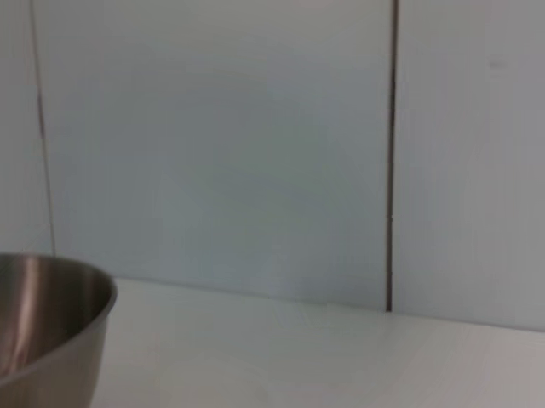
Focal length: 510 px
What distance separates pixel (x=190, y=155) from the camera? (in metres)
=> 0.525 metres
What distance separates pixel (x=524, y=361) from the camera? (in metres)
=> 0.379 metres
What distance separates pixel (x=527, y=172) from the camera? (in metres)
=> 0.411 metres
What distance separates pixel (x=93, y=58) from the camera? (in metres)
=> 0.551 metres
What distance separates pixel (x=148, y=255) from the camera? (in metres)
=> 0.568 metres
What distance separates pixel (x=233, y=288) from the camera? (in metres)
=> 0.533 metres
